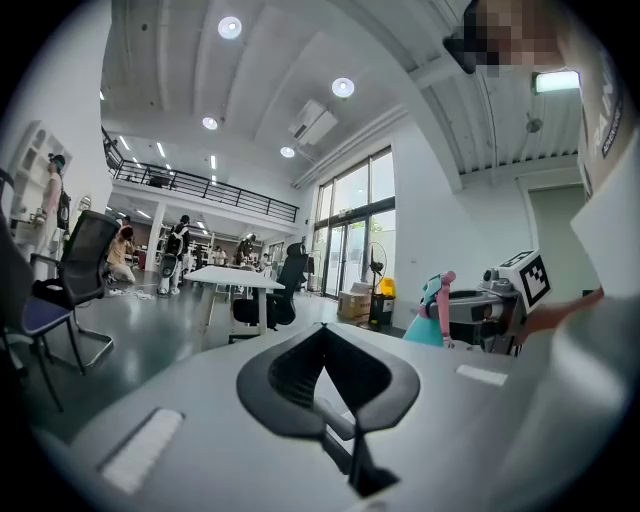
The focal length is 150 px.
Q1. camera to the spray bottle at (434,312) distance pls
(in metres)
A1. 0.17

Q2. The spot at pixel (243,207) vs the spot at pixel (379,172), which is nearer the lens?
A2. spot at pixel (379,172)

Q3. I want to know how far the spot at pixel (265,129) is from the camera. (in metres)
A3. 4.23

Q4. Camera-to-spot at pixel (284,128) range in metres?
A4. 4.23

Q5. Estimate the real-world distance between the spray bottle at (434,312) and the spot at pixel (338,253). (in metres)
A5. 4.27

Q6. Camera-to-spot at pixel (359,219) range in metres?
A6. 3.95

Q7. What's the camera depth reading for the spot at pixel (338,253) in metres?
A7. 4.43

